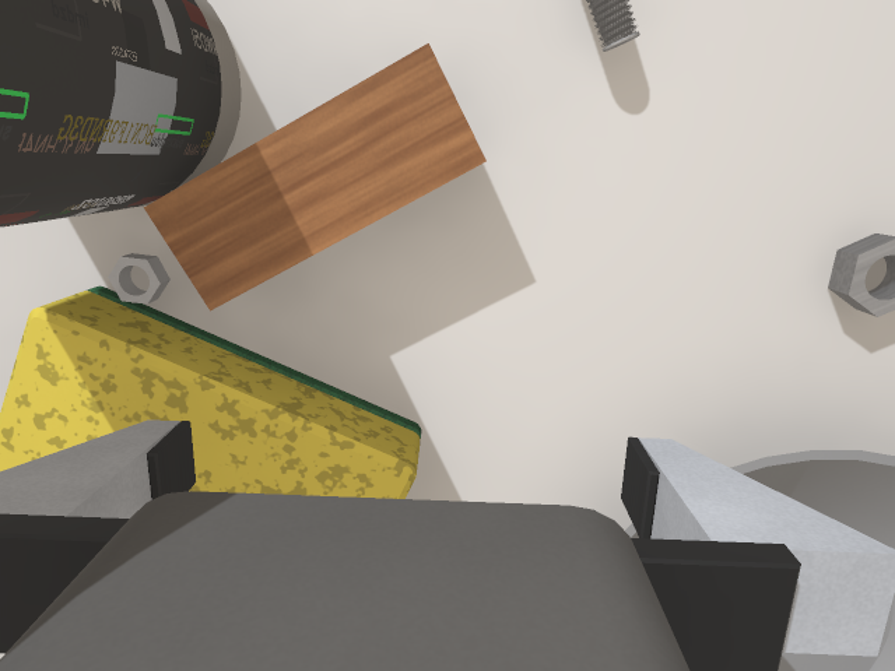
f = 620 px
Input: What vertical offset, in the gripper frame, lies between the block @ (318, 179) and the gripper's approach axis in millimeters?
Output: 62 mm up.
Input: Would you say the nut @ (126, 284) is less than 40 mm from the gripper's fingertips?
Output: Nope.
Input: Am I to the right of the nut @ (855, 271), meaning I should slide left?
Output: Nope.
